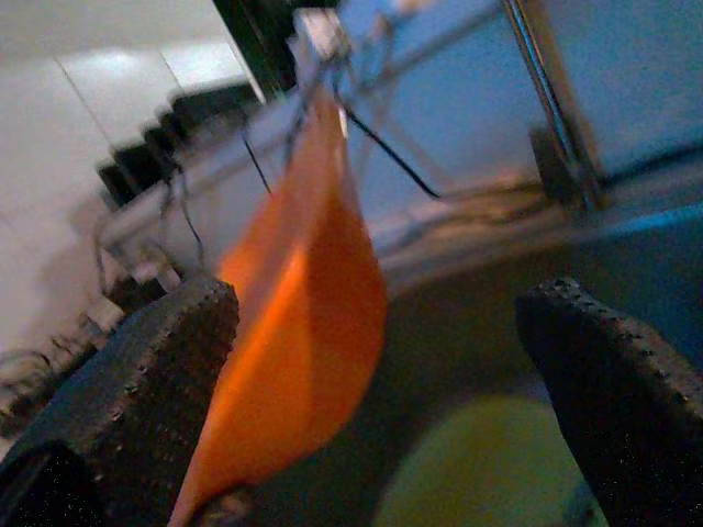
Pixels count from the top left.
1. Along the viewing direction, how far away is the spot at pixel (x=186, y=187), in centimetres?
69.4 centimetres
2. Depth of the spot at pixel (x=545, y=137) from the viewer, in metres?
0.360 metres
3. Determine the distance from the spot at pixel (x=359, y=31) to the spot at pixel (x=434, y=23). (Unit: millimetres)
73 millimetres
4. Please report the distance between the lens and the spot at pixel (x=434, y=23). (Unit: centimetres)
41.2 centimetres
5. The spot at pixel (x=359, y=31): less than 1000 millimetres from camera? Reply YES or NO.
YES
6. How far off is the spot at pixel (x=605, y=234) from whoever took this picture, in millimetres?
353 millimetres
